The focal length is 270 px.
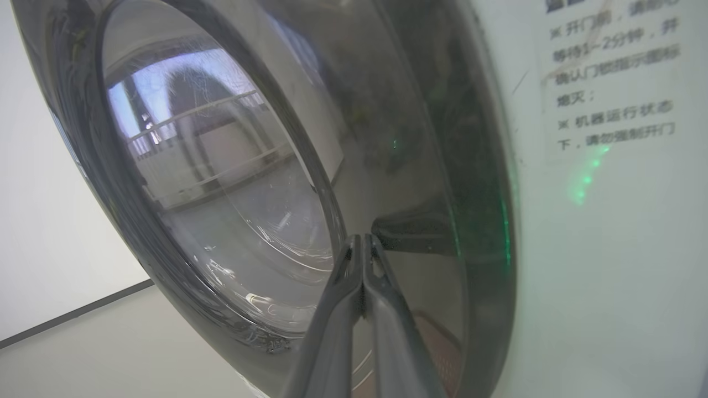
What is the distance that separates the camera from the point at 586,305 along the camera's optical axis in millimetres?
79

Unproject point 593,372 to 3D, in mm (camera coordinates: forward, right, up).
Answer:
(86, 81, -58)

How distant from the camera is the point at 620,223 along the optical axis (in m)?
0.065

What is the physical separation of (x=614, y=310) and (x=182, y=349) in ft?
3.260

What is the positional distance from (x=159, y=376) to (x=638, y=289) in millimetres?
1001

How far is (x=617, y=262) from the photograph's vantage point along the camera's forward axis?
2.71 inches

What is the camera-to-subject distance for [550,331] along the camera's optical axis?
0.089m

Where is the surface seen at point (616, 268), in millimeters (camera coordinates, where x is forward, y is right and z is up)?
(70, 71, -19)

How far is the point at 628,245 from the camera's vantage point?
66mm

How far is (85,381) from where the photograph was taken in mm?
760

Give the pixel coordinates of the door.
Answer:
(431, 166)

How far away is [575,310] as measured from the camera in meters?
0.081

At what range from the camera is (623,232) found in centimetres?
6.5

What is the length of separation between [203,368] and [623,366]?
0.863m

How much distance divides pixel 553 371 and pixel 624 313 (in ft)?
0.122
